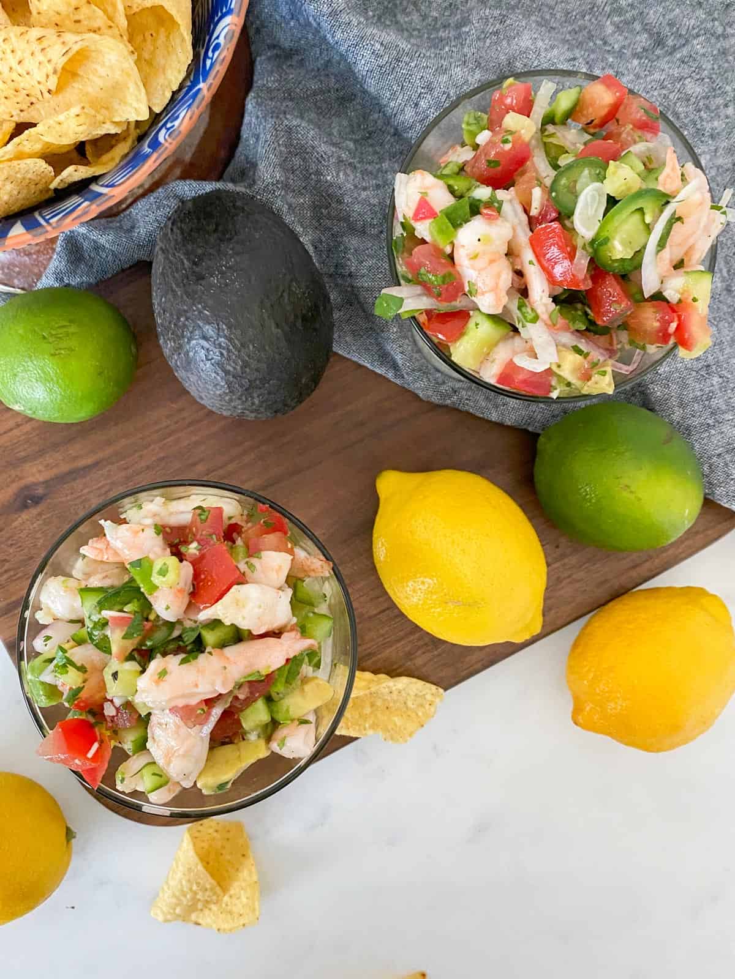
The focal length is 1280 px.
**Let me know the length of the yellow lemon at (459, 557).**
Approximately 8.4 cm.

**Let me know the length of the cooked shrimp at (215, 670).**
Approximately 6.2 cm.

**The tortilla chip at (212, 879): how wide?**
I'd estimate 4.4 cm.

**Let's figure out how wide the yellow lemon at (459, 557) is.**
Probably around 5.9 cm.

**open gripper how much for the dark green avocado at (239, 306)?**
6.2 cm

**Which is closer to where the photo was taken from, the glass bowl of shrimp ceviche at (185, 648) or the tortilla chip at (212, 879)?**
The glass bowl of shrimp ceviche, it seems.

